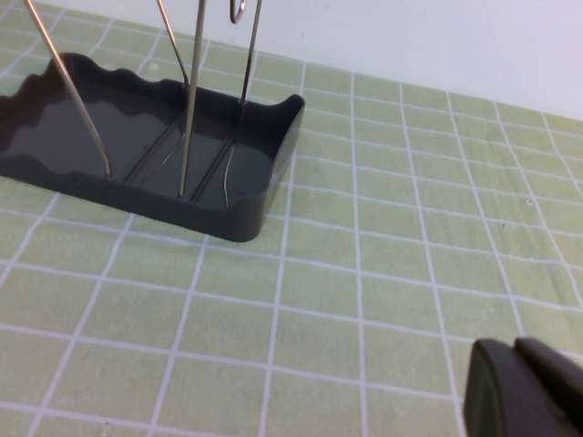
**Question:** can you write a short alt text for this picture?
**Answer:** a dark rack with thin metal rods sits on a pale green tiled surface, with part of a dark gripper in the corner.

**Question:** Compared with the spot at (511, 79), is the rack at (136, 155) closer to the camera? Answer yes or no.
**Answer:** Yes

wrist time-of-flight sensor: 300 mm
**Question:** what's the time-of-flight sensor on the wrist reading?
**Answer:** it's reading 300 mm.

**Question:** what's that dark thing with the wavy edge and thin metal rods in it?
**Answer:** it looks like a dark tray or rack with a scalloped rim and some thin metal rods sticking up from it.

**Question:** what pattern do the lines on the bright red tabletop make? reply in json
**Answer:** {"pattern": "grid", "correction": "the tabletop is pale green, not bright red"}

